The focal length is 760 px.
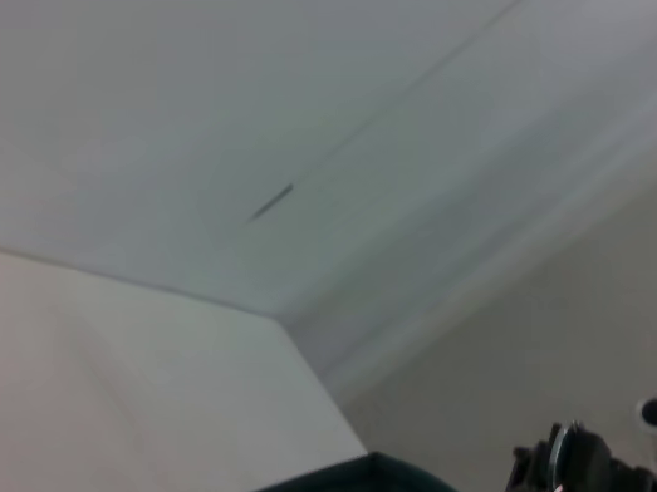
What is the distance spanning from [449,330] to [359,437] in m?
0.283

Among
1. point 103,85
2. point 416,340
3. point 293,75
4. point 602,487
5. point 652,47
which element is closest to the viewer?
point 602,487

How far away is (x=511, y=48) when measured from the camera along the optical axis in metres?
0.630

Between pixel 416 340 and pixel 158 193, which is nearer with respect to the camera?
pixel 158 193

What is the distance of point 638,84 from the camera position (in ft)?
2.946

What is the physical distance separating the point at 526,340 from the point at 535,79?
0.883 metres

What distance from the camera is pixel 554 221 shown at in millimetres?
1248

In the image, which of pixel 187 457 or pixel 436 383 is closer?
pixel 187 457

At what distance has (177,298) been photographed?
67.4 centimetres

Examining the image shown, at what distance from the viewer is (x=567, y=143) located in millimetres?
932

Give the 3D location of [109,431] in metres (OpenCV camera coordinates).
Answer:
(-0.131, 0.111, 0.456)

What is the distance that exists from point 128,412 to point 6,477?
13.5 centimetres

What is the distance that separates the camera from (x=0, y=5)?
1.071ft

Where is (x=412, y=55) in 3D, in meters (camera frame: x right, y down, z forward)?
(0.059, -0.135, 0.547)

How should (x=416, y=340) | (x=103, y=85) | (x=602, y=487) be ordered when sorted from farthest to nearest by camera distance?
(x=416, y=340) → (x=103, y=85) → (x=602, y=487)

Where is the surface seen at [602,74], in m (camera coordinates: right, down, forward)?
(0.282, -0.177, 0.804)

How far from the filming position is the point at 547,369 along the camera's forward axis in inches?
58.96

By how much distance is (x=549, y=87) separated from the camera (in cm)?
74.8

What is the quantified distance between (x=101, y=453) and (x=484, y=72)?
41.9 cm

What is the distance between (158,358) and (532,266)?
40.24 inches

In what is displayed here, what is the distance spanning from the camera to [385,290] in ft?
3.348

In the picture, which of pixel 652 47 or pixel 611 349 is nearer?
pixel 652 47

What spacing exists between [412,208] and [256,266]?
0.198 metres
